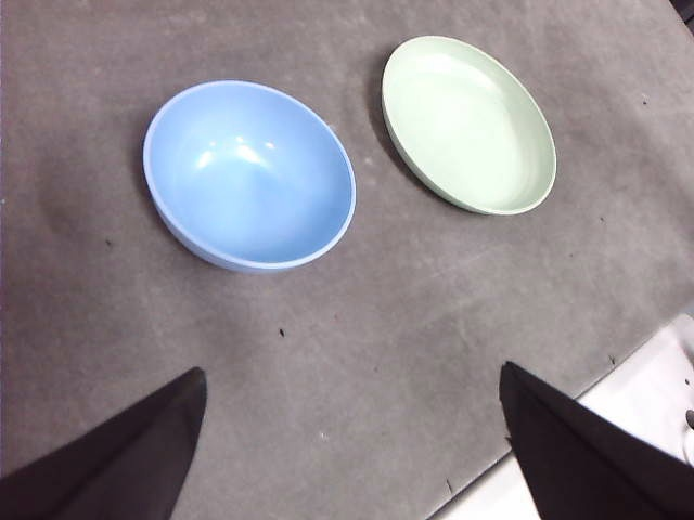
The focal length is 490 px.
Prompt: Current distance from fingertips to the green plate near x=468, y=129?
Response: It measures 43.0 cm.

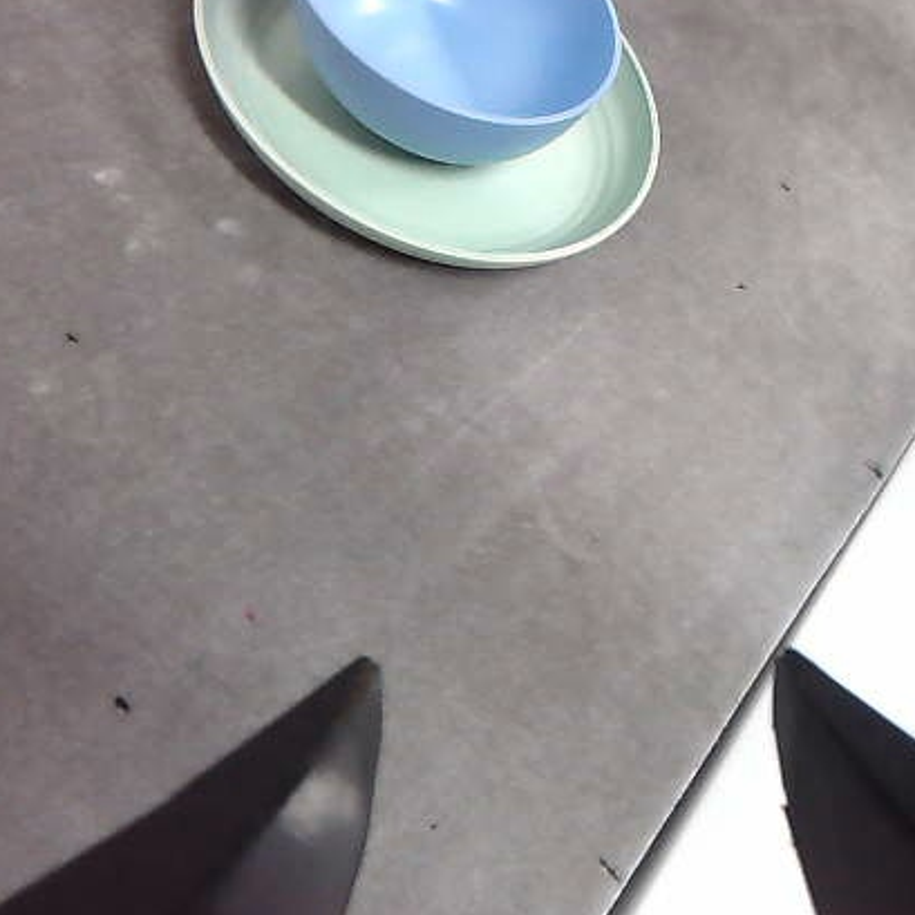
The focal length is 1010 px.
Prompt: Current distance from fingertips to the blue bowl near x=457, y=23?
Response: It measures 40.9 cm.

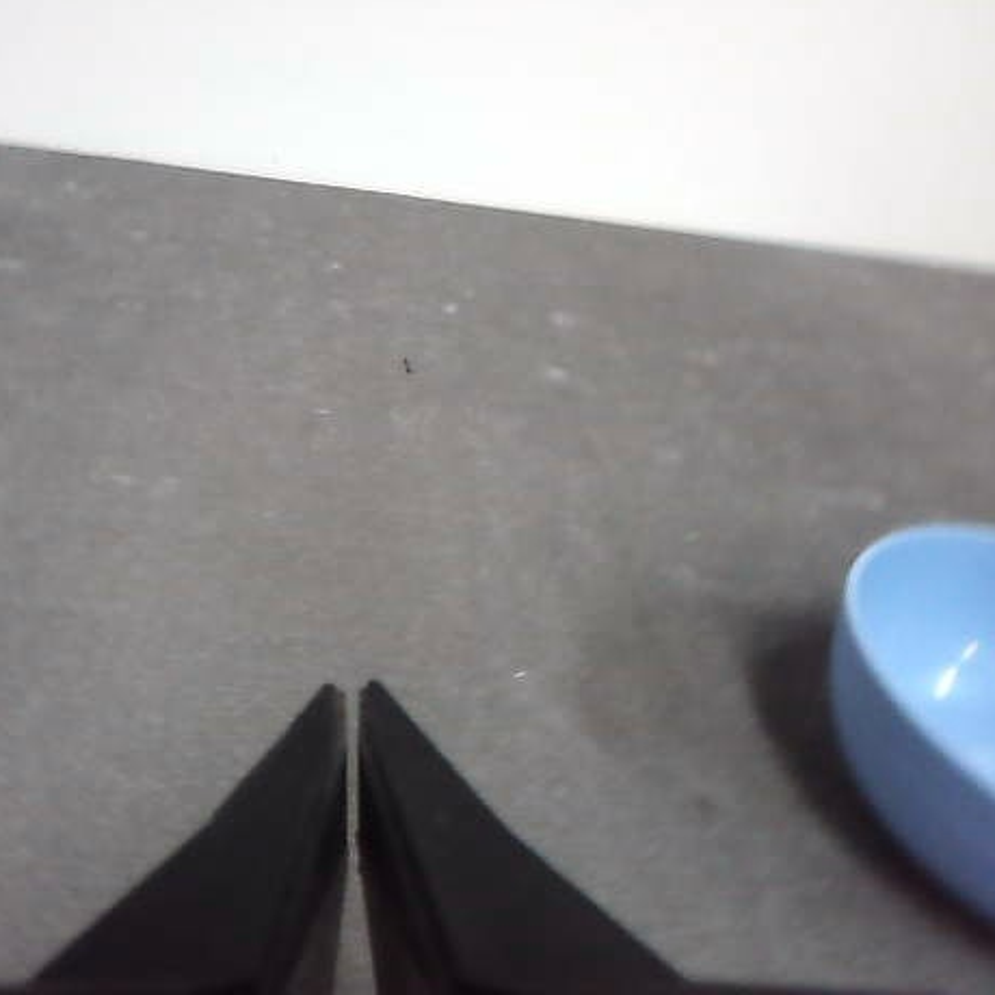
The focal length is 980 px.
Prompt: Current distance from fingertips to the blue bowl near x=931, y=643?
Response: It measures 25.6 cm.

